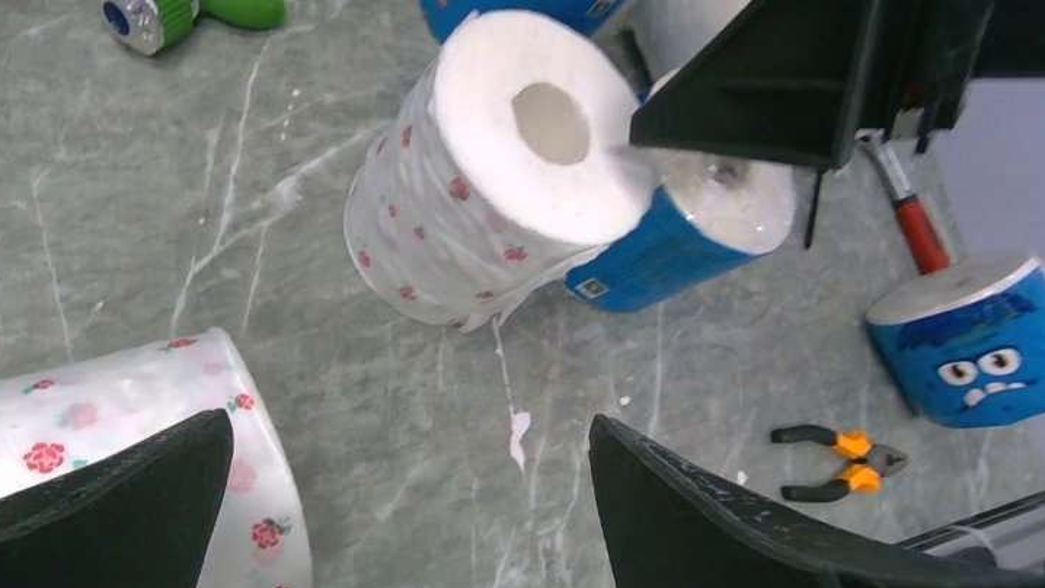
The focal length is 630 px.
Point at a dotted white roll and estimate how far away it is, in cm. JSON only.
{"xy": [501, 185], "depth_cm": 23.9}
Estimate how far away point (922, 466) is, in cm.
51.6
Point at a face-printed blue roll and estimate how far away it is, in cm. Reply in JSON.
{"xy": [968, 355], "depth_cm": 45.7}
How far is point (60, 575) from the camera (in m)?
0.081
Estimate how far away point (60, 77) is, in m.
0.290
